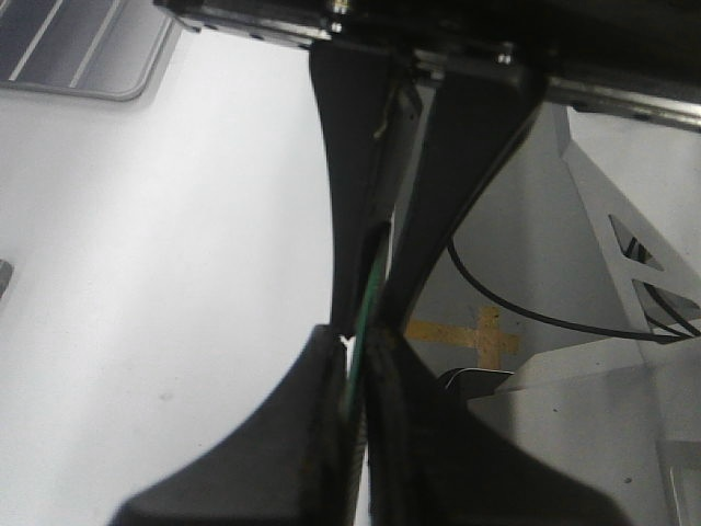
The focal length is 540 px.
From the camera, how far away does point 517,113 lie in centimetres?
11.5

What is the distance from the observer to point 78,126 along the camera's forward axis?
14.69 inches

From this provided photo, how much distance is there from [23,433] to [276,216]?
0.177 m

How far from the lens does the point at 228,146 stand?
1.214 feet

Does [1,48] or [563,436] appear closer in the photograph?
[1,48]

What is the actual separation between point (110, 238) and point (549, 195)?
1108 millimetres

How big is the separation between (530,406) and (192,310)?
527 mm

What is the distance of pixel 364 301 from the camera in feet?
0.437

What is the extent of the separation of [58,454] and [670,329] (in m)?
0.475

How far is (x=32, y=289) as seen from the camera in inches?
12.29

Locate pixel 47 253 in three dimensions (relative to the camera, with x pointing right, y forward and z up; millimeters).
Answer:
(-182, 324, -9)

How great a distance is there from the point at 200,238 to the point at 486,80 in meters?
0.252

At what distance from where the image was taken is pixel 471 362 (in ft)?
3.460

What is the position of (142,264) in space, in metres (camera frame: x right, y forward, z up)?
(-0.125, 0.323, -0.016)

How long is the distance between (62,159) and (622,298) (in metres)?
0.453

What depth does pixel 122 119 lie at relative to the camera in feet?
1.239

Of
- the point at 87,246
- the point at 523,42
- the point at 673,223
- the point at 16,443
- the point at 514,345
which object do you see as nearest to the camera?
the point at 523,42

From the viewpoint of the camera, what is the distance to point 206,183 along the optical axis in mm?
354

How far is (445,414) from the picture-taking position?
0.263 ft

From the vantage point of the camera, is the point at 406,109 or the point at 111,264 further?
the point at 111,264

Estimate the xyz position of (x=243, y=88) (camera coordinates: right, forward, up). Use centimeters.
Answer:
(-7.9, 39.7, 11.1)

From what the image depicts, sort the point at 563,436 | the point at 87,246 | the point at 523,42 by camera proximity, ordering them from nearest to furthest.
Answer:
the point at 523,42, the point at 87,246, the point at 563,436
